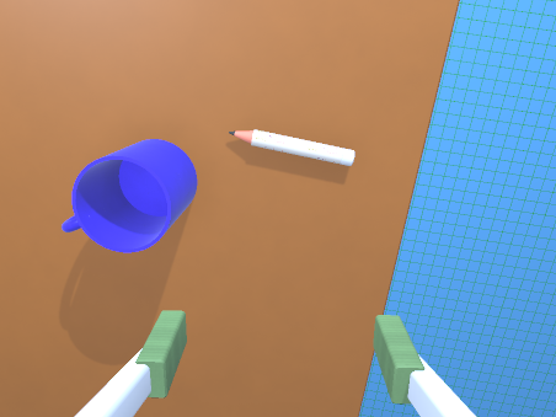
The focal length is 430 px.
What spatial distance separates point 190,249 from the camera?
1.495ft

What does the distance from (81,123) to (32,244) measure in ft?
0.488

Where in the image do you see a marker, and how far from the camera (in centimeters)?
(297, 146), 40.2 centimeters

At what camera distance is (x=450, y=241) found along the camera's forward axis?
4.029 feet

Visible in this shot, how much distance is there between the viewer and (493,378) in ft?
4.444

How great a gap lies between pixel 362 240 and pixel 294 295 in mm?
95

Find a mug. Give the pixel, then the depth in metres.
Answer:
(133,194), 0.437 metres

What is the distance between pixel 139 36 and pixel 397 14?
235mm

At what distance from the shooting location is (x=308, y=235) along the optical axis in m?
0.444

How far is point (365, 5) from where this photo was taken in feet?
1.237

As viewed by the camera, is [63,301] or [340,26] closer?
[340,26]

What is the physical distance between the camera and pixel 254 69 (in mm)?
398

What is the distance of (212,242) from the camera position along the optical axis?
452 millimetres

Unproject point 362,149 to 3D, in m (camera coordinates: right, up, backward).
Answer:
(0.081, 0.057, -0.415)

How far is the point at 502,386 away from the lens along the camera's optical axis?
1.362 m

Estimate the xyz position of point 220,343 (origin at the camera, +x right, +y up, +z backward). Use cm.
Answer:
(-6.5, -15.4, -48.9)

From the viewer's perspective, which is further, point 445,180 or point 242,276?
point 445,180

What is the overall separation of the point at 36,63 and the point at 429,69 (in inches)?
14.58
